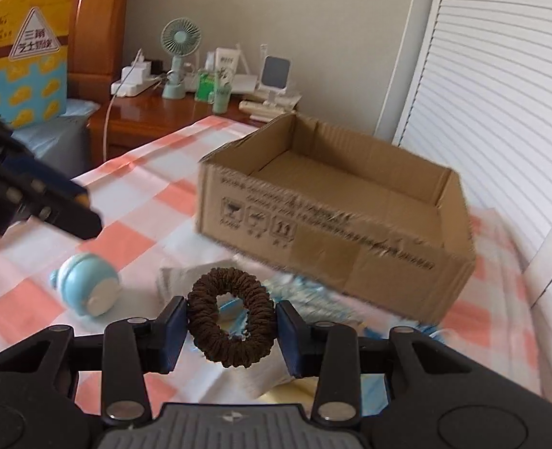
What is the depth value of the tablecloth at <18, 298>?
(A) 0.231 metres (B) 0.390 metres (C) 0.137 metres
A
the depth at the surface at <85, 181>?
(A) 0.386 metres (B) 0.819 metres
A
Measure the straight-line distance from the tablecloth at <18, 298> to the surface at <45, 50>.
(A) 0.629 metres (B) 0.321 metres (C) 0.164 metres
A
